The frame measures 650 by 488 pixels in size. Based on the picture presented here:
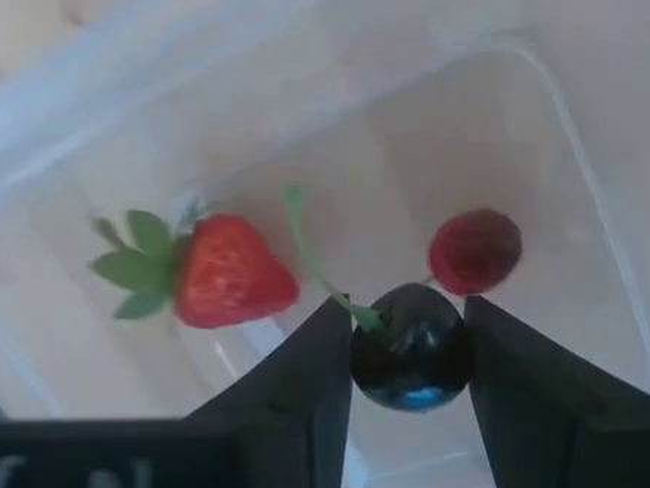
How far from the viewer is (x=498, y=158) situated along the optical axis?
120 millimetres

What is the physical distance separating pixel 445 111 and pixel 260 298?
7.1cm

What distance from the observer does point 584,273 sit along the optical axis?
124mm

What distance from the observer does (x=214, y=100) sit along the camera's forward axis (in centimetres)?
13.4

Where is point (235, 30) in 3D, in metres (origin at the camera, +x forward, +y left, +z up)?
(0.127, 0.023, 0.057)

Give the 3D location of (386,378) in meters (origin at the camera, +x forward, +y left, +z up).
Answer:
(0.091, -0.012, -0.026)

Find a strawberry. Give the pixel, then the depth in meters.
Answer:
(233, 270), 0.130 meters

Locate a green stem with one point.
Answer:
(322, 283)

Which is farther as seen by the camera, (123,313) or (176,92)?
(123,313)

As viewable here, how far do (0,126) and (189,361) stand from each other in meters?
0.09

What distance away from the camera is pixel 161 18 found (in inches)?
5.16

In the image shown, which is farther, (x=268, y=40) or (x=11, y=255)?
(x=11, y=255)

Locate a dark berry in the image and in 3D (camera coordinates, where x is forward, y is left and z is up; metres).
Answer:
[409,366], at (0.089, -0.016, -0.023)

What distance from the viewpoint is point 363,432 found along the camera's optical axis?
15.9cm

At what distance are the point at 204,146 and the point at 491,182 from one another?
0.08 meters

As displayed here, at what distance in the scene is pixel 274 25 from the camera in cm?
12.4

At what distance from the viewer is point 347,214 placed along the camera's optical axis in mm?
135

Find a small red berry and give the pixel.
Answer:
(475, 251)

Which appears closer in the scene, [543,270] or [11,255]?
[543,270]

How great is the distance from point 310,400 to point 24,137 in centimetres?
13.8

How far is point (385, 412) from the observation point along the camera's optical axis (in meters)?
0.15
